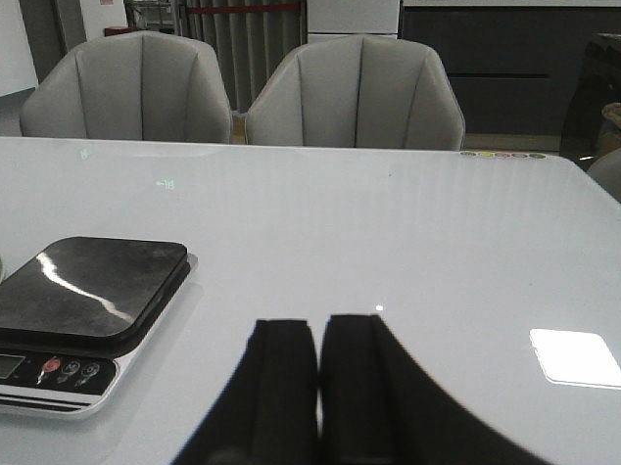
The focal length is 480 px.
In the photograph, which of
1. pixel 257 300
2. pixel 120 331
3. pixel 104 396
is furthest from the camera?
pixel 257 300

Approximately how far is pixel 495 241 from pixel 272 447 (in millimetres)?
529

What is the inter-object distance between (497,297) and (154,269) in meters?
0.316

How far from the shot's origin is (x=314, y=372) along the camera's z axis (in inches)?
4.03

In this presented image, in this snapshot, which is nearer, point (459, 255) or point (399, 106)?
point (459, 255)

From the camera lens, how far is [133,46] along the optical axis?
1177mm

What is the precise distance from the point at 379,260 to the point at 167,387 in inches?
9.98

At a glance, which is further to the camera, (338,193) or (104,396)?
(338,193)

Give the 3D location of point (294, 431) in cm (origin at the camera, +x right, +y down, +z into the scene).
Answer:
(-0.3, 3.2, 8.0)

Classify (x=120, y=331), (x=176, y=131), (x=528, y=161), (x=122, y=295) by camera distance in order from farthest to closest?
(x=176, y=131), (x=528, y=161), (x=122, y=295), (x=120, y=331)

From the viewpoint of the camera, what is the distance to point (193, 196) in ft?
2.214

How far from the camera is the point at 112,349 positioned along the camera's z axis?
1.151 ft

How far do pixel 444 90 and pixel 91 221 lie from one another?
75.6cm

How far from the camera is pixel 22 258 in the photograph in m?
0.522

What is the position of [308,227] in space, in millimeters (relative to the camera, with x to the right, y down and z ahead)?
(-3, -6, 587)

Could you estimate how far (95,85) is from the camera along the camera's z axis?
45.72 inches

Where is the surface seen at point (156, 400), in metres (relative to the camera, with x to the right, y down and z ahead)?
(-0.108, 0.118, 0.343)

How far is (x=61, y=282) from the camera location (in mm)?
409

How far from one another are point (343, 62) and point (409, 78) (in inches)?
6.53

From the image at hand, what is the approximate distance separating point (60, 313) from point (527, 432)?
343mm

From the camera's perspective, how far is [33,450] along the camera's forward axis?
0.308 m

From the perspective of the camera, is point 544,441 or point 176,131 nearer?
point 544,441

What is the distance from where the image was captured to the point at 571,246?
0.548 m
